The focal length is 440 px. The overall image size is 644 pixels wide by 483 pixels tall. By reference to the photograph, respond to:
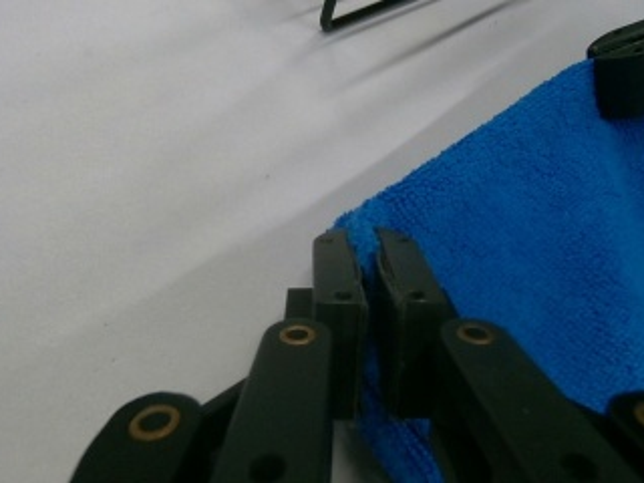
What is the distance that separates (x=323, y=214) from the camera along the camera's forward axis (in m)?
0.135

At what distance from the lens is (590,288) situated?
0.392ft

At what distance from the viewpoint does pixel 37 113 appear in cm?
12.5

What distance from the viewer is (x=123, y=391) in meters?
0.098

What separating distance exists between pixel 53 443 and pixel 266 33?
0.489 feet

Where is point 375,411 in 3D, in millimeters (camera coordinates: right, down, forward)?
(11, 34, 87)

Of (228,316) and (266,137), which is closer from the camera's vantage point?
(228,316)

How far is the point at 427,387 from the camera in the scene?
0.075 meters

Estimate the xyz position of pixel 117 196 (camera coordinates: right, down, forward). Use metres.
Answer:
(-0.056, -0.013, 0.120)

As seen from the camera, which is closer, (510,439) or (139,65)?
(510,439)

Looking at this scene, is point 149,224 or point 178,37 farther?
point 178,37

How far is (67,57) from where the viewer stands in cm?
13.7

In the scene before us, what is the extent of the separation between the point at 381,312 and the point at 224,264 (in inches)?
2.06

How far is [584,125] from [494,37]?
8.8 cm

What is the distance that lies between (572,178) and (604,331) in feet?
0.160

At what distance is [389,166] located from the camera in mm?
152

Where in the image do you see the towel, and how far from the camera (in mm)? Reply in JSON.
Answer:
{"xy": [576, 250], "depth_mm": 125}

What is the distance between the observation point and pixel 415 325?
0.241 ft
